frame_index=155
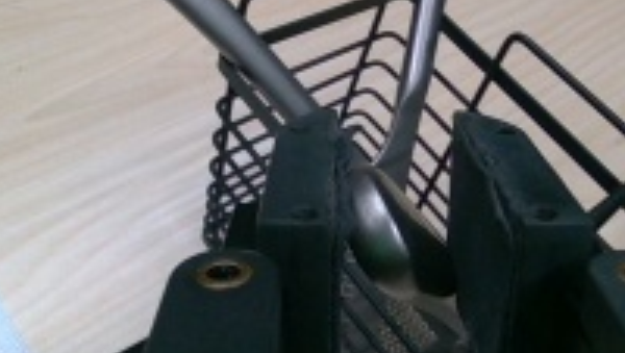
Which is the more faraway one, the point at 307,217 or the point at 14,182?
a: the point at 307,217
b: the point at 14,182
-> b: the point at 14,182
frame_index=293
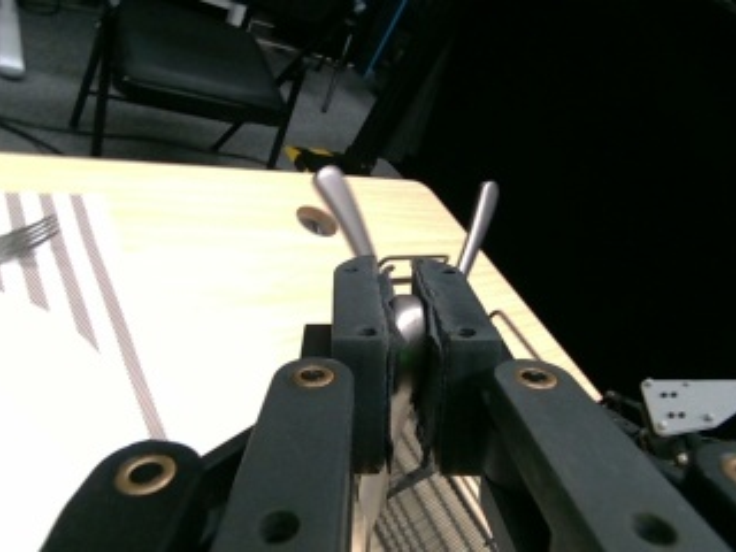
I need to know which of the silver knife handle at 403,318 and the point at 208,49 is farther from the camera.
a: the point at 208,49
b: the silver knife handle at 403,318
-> a: the point at 208,49
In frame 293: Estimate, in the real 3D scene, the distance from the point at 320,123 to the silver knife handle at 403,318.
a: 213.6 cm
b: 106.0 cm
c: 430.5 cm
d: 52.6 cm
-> a: 213.6 cm
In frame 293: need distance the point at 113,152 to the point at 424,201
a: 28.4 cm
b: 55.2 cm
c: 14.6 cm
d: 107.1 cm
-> d: 107.1 cm
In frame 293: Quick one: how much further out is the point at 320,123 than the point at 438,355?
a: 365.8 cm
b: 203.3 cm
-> b: 203.3 cm
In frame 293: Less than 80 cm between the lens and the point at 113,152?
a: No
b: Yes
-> a: No
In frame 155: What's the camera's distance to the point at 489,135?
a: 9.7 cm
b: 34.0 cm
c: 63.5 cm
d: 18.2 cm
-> a: 9.7 cm
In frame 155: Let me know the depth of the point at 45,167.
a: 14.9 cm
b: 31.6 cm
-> b: 31.6 cm
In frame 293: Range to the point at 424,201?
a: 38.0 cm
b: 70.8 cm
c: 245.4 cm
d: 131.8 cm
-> b: 70.8 cm
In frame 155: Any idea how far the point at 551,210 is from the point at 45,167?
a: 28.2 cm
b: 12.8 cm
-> a: 28.2 cm
